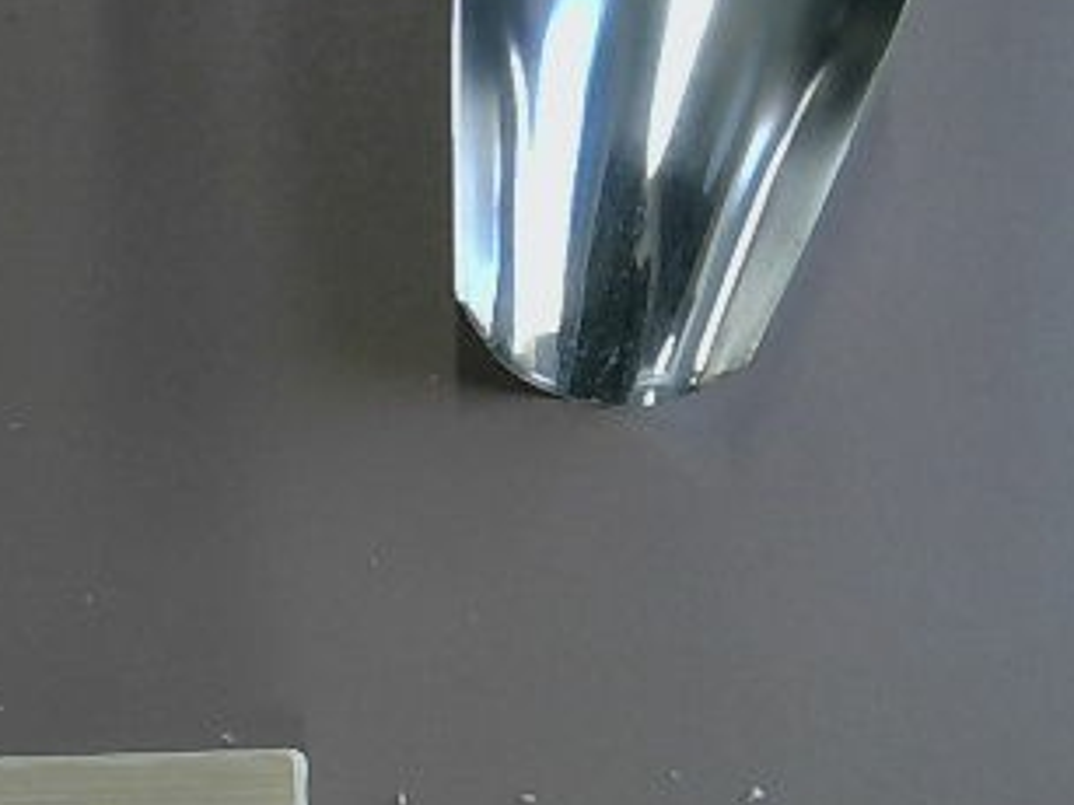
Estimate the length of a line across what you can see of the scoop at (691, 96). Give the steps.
Real span ~ 8.8 cm
Edge pixels: (453, 96), (865, 96)
Apparent span = 865 - 453 = 412 px
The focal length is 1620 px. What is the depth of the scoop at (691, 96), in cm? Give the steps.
Depth = focal length * real span / apparent span = 1620 * 8.8 / 412 = 34.6 cm
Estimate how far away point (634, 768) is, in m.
0.371
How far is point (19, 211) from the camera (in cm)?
38.1
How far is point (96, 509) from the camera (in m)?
0.378
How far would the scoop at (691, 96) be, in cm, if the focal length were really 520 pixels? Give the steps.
Depth = focal length * real span / apparent span = 520 * 8.8 / 412 = 11.1 cm
